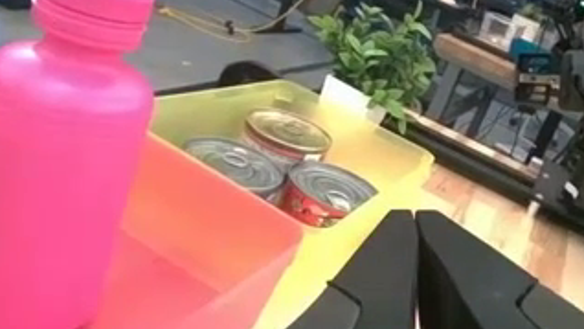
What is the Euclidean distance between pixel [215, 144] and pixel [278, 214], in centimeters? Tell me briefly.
Going straight from pixel [215, 144] to pixel [278, 214] covers 17 cm.
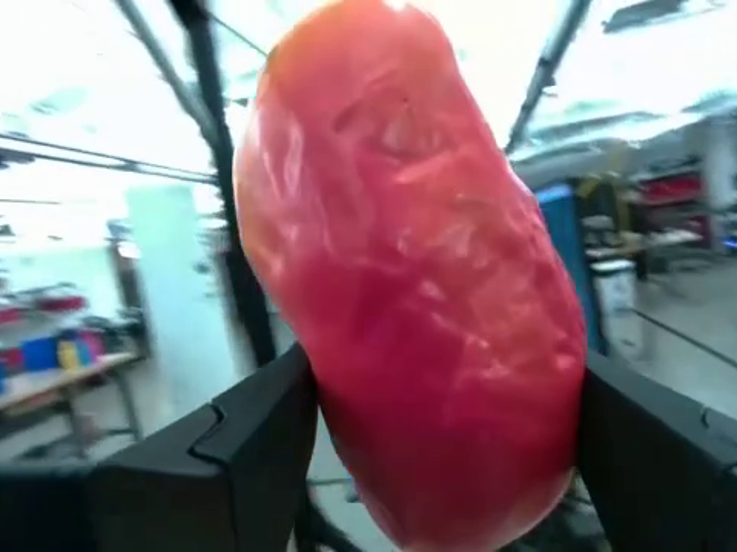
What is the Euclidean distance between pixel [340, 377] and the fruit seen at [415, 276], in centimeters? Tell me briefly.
Going straight from pixel [340, 377] to the fruit seen at [415, 276] covers 2 cm.
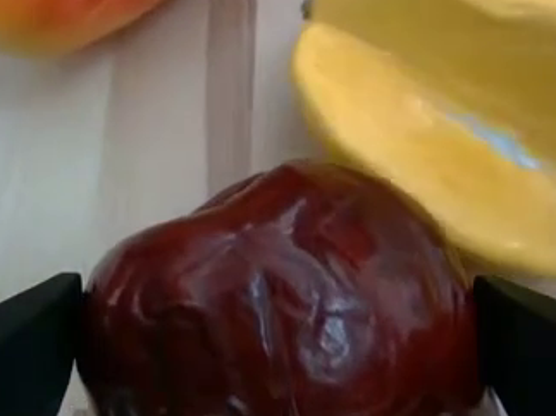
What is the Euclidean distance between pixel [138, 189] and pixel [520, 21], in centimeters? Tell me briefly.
Going straight from pixel [138, 189] to pixel [520, 21] covers 10 cm.
